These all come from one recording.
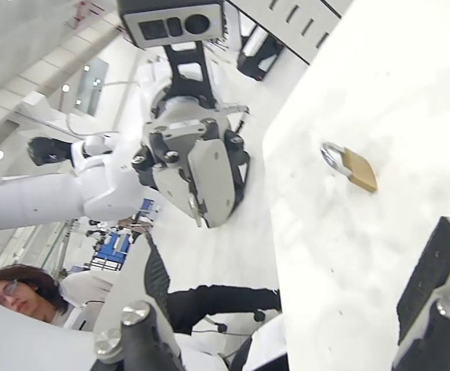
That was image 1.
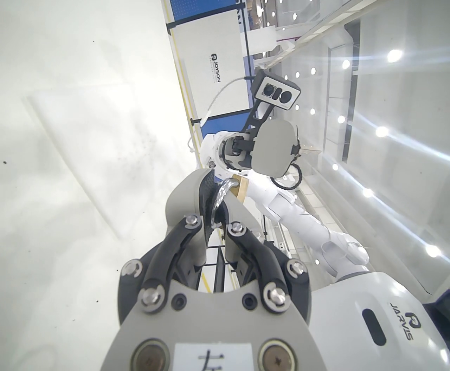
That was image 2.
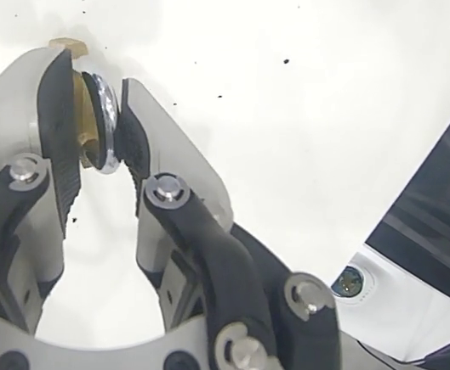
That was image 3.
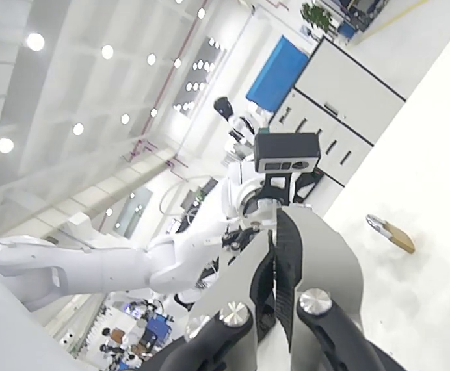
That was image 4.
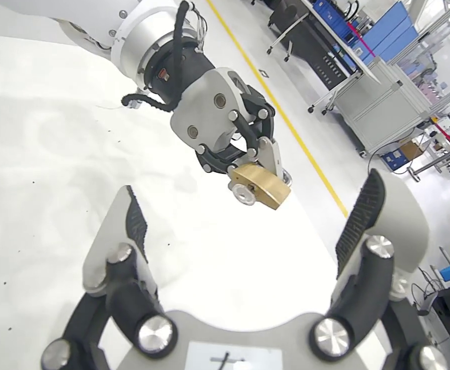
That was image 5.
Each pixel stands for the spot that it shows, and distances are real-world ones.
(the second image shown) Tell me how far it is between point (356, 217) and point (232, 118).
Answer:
They're about 6.21 meters apart.
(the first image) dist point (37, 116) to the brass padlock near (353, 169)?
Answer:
That's roughly 6.00 meters.
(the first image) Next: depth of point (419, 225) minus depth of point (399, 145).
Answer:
Just about -0.05 meters.
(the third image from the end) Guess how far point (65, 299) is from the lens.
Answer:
I'd estimate 0.20 meters.
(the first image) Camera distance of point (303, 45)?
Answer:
The depth is 2.17 meters.
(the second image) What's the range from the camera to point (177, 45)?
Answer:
The camera is 2.61 meters from point (177, 45).
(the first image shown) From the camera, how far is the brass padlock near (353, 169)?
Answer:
0.24 meters from the camera.
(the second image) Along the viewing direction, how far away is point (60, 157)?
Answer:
That's 0.17 meters.
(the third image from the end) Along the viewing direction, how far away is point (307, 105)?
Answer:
Point (307, 105) sits about 0.21 meters away.
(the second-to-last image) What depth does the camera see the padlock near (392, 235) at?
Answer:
Roughly 0.34 meters from the viewpoint.
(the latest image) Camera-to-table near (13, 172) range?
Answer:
About 0.29 meters from the camera.
